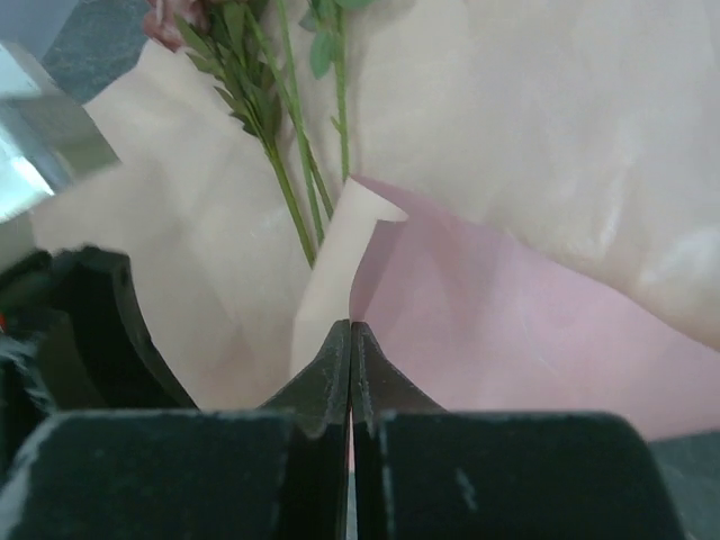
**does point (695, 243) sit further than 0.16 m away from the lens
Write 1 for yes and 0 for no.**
1

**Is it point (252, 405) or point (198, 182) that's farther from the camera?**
Point (198, 182)

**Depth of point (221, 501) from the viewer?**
Approx. 0.030 m

